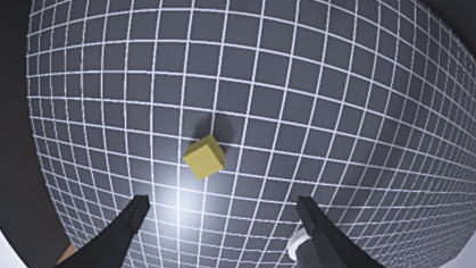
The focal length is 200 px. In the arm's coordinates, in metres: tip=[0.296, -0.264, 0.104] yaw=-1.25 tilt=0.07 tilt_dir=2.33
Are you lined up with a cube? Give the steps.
Cube: at (205, 157)
Going straight down, the gripper lands at: (230, 130)
Error right in the image ~ -0.027 m
Error up in the image ~ -0.021 m
Image right, in the arm's axes = (cos(yaw), sin(yaw)) = (cos(-1.25), sin(-1.25)) = (0.315, -0.949)
Image up, in the arm's axes = (-sin(yaw), cos(yaw)) = (0.949, 0.315)
Move = error right * image right + error up * image up = -0.027 * (0.315, -0.949) + (-0.021) * (0.949, 0.315) = (-0.028, 0.019) m
Target = tip + move = (0.296, -0.264) + (-0.028, 0.019) = (0.268, -0.245) m
Length of the move = sqrt((-0.028)**2 + 0.019**2) = 0.034 m
Lined up (within 0.02 m)? 0.034 >= 0.02, so no
